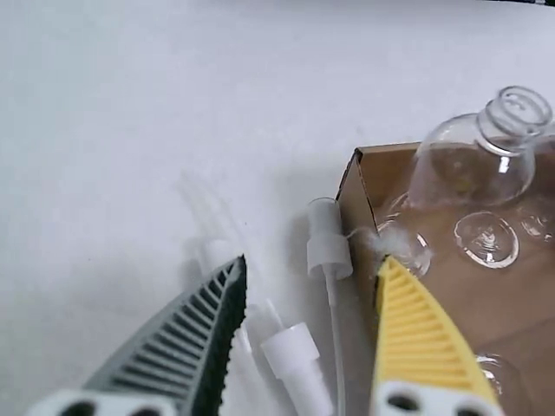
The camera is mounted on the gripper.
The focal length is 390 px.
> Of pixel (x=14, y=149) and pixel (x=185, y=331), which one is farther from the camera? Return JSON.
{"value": "pixel (x=14, y=149)"}
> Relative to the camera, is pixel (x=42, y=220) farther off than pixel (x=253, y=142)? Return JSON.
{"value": false}
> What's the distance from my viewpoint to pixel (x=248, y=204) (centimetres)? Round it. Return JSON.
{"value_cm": 22}
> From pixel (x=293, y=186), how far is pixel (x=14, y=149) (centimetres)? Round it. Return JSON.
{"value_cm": 17}
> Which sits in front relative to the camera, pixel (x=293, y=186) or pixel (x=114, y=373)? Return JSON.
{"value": "pixel (x=114, y=373)"}
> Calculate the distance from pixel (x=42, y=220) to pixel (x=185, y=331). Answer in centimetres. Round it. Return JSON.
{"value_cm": 15}
